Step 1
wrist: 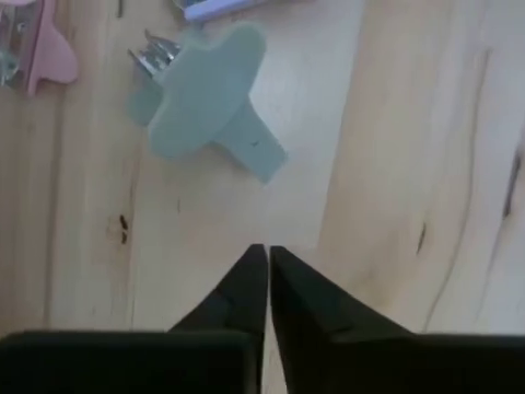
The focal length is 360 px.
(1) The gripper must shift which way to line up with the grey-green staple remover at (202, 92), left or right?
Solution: left
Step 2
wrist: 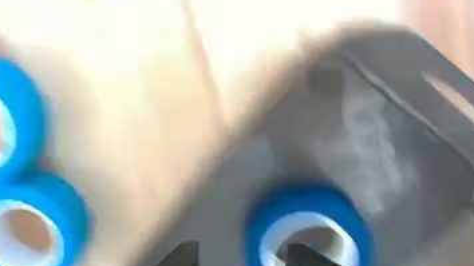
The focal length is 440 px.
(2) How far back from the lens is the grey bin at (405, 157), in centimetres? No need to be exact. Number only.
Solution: 22
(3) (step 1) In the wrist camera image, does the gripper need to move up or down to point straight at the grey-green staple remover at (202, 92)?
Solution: up
